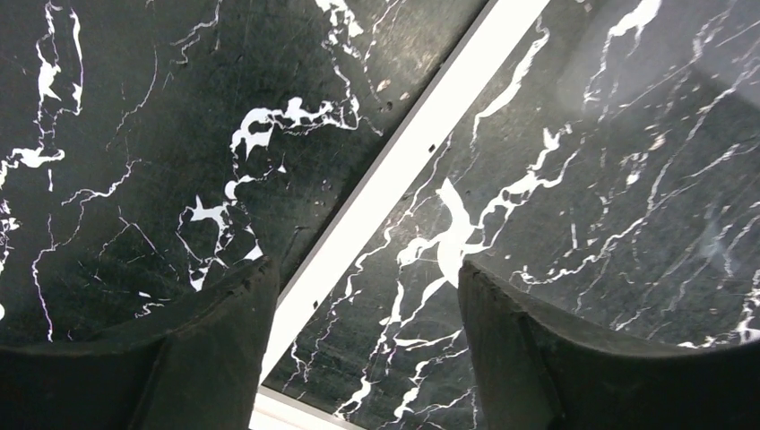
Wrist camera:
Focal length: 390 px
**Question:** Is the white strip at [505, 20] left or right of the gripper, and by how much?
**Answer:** It's 6.3 centimeters to the right.

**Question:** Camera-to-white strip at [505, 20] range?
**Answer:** That's 17.7 centimeters.

